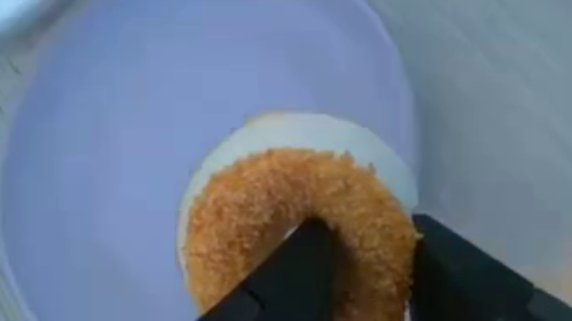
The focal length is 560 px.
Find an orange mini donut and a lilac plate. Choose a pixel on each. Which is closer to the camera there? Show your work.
Orange mini donut: pixel (287, 185), depth ≈ 9.8 cm
Lilac plate: pixel (230, 35), depth ≈ 27.0 cm
Comparison: 9.8 < 27.0
Closer to the camera: orange mini donut
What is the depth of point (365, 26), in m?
0.234
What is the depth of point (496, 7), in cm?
24.3
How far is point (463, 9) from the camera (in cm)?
24.8
